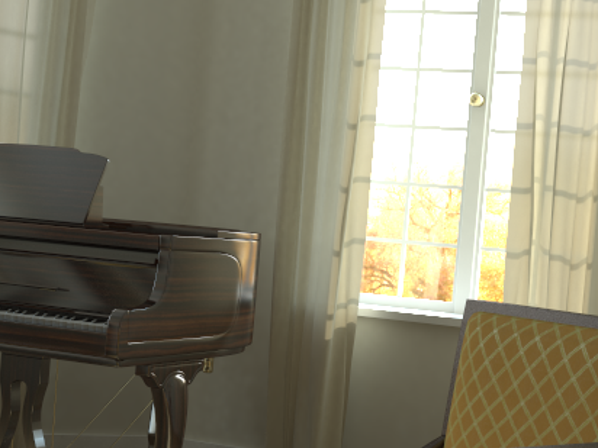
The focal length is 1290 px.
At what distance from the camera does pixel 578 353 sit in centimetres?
263

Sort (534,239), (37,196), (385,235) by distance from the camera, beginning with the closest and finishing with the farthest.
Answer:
(37,196)
(534,239)
(385,235)

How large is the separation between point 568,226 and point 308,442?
1598 millimetres

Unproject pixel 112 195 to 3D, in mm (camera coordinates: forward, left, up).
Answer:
(6576, 917, 143)

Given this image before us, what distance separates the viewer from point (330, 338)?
235 inches

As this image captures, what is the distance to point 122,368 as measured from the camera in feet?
21.7

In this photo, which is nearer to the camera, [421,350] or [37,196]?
[37,196]

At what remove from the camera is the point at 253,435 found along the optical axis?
6.45 meters

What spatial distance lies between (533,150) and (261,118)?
149cm

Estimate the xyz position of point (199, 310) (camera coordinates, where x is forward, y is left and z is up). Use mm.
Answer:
(4559, 341, -304)

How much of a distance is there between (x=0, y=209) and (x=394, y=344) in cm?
210

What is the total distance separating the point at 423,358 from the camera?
6.04 m

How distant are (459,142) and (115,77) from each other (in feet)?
5.70

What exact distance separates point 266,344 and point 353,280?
659 millimetres

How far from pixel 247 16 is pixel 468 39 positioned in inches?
44.0

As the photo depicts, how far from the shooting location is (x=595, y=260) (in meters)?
5.50

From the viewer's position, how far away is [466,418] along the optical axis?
9.43 feet

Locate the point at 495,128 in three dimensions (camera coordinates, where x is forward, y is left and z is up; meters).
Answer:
(6.25, -0.96, 0.47)

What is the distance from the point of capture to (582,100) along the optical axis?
18.2ft

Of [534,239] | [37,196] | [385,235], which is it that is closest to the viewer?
[37,196]

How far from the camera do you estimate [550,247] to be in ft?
18.4

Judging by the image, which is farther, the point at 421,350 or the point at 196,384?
the point at 196,384
